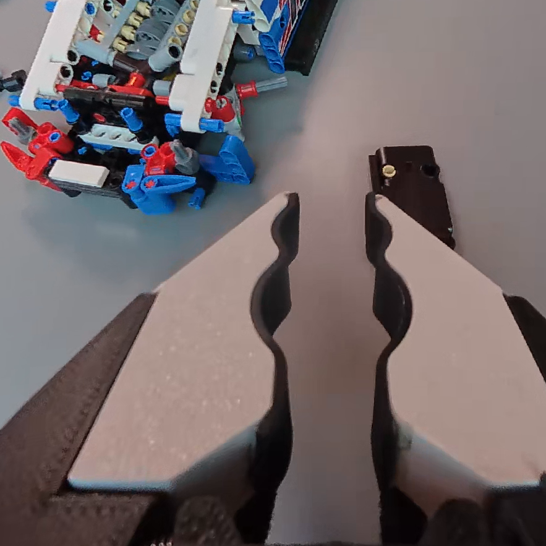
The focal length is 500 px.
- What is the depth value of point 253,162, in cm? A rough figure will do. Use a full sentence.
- From the lens, point 253,162 is about 21 cm away.
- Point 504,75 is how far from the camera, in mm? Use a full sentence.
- Measured from the camera, point 504,75 is 201 mm away.
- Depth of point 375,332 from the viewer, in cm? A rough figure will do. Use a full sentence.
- The z-distance from the camera to point 375,332 is 17 cm.
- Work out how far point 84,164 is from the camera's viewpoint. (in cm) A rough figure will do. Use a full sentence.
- Point 84,164 sits 21 cm from the camera.
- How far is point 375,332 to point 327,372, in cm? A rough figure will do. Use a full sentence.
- The vector from point 375,332 to point 327,372 has a length of 2 cm.
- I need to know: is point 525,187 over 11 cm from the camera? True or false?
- true
